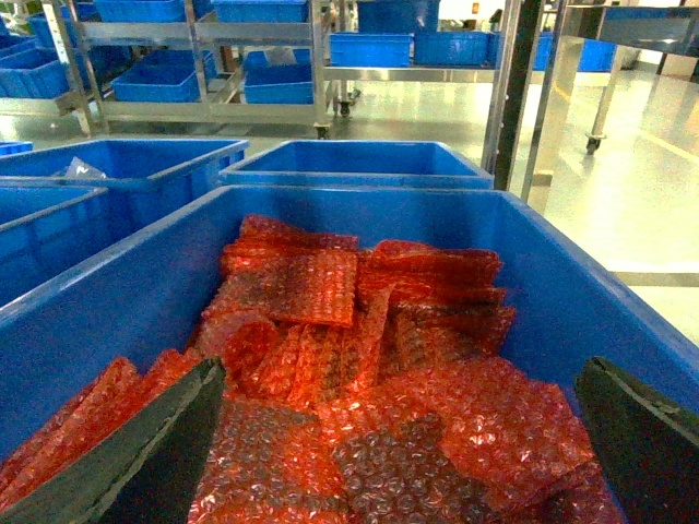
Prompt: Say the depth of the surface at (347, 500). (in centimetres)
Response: 21.6

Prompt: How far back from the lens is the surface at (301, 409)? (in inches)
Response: 11.0

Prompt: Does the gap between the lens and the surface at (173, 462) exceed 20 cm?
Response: no

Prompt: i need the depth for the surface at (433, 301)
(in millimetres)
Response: 431

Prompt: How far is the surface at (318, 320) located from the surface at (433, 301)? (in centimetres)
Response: 12.1

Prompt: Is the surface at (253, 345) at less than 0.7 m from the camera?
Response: yes

